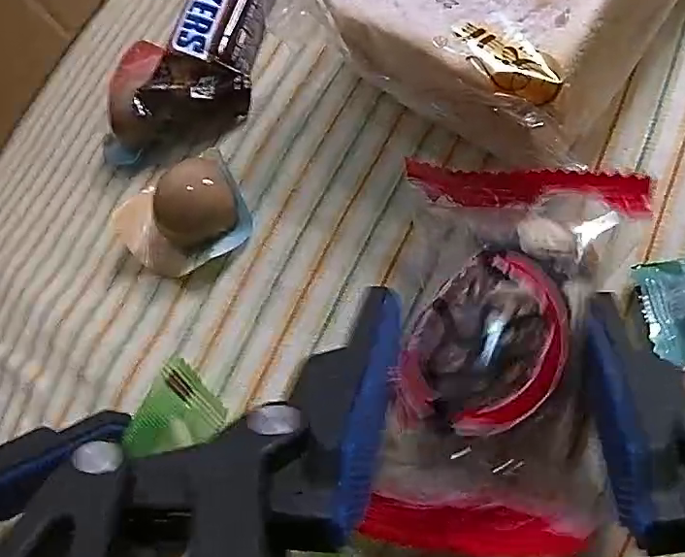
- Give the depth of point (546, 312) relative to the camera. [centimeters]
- 10.1 cm
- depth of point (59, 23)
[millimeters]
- 236 mm
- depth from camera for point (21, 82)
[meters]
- 0.234 m
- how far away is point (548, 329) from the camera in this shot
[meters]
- 0.100 m
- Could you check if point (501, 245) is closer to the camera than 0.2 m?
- yes
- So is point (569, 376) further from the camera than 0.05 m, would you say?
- yes
